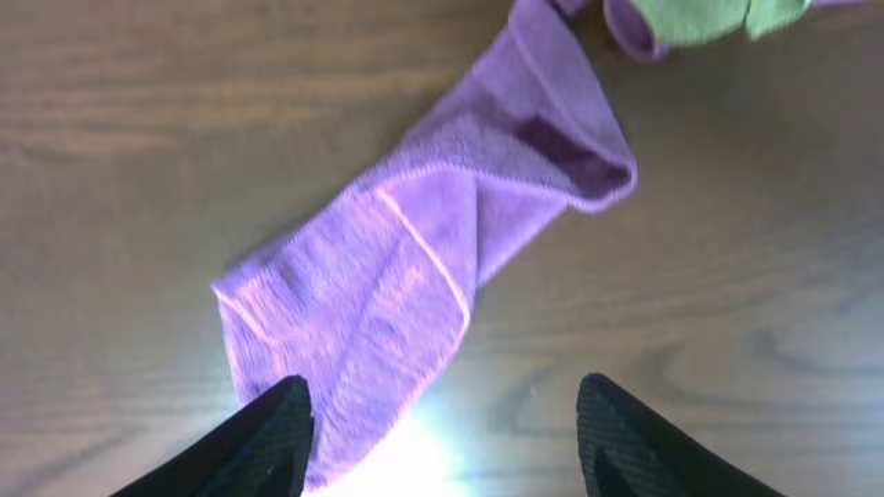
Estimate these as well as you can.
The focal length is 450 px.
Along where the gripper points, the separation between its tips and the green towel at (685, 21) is 20.4 cm.
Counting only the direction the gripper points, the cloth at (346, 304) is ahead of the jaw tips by 16.7 cm.
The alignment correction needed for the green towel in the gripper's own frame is 13.5 cm to the right and 8.3 cm up.
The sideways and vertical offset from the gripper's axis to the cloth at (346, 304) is 5.9 cm to the left and 7.8 cm down.
